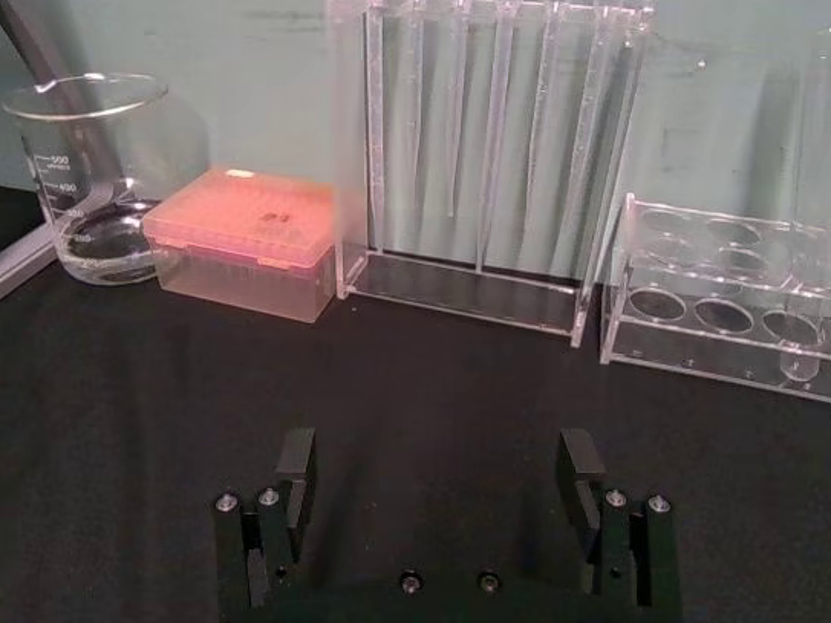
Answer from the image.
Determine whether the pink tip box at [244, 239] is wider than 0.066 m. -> Yes.
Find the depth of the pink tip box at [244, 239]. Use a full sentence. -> The pink tip box at [244, 239] sits 355 mm from the camera.
